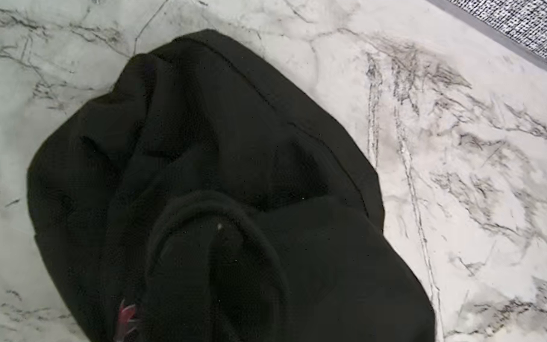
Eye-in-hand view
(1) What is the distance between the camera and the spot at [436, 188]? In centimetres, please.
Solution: 30.1 cm.
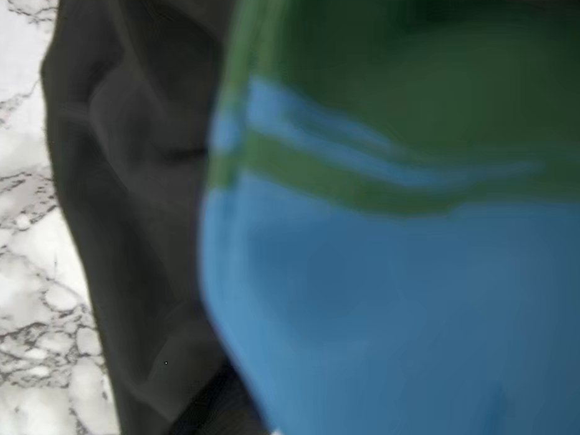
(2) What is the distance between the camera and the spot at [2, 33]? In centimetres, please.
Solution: 17.4 cm.
